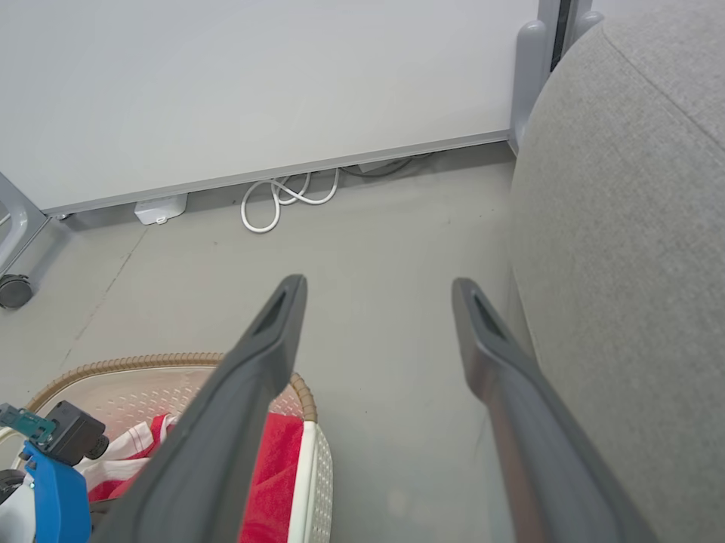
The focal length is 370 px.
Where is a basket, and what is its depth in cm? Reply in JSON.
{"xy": [141, 387], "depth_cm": 36.7}
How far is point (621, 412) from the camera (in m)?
0.177
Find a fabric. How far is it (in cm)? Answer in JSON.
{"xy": [689, 240], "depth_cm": 14.4}
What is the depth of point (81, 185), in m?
0.680
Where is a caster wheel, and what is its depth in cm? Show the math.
Position in the image: (10, 292)
Edges: (0, 306), (25, 277)
Size in pixels = sqrt((25 - 0)^2 + (306 - 277)^2) = 38 px
Real size: about 6.6 cm
Depth = focal length * real size / size in pixels = 370 * 6.6 / 38 = 64.3 cm
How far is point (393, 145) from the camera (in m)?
0.643
